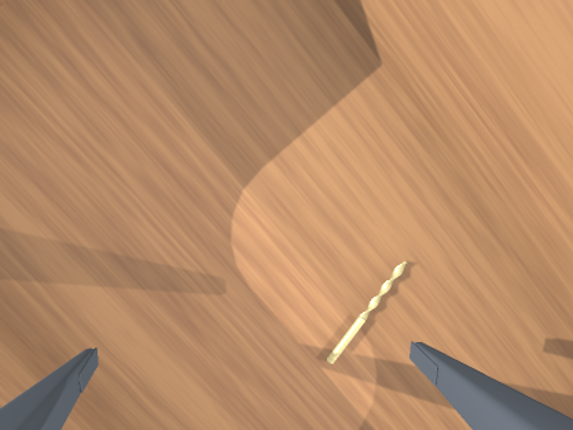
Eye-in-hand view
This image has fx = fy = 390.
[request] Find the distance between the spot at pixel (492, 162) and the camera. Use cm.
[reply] Approx. 14.7 cm.
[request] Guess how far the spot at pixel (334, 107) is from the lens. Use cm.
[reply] Approx. 15.7 cm.
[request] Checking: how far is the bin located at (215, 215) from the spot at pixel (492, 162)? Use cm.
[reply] Approx. 10.0 cm.
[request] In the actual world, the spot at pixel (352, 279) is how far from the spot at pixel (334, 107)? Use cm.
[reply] Approx. 6.9 cm.
